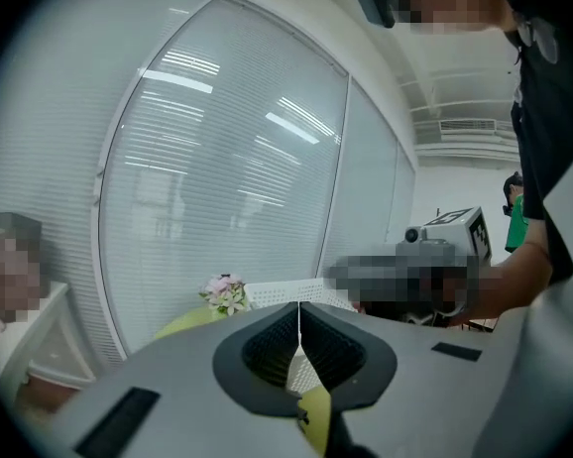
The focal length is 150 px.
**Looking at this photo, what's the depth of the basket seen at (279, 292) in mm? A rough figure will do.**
454

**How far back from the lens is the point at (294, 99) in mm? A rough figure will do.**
667

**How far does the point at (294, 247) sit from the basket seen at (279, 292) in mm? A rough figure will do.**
408

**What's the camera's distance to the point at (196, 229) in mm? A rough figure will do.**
546

